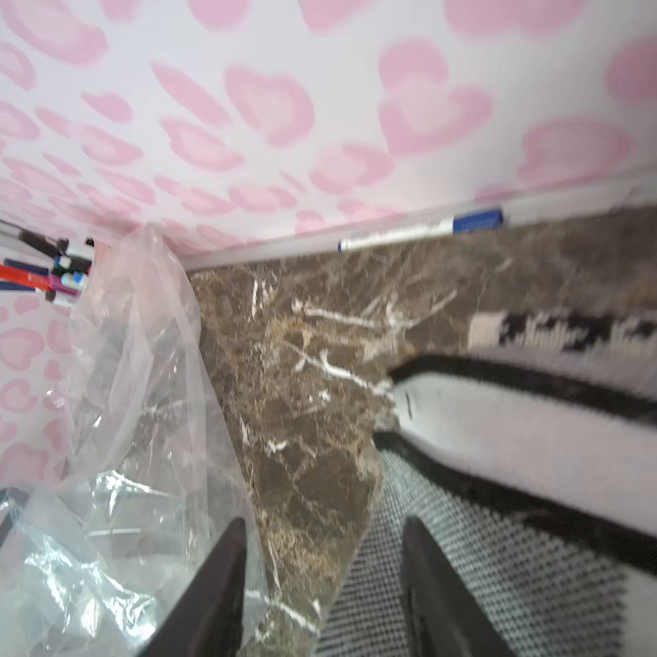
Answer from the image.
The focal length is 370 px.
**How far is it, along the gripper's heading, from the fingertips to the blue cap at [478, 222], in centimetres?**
20.1cm ahead.

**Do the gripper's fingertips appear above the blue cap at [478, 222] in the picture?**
No.

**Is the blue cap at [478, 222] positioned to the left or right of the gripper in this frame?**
right

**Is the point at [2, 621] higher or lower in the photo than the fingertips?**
The point at [2, 621] is lower in the photo.

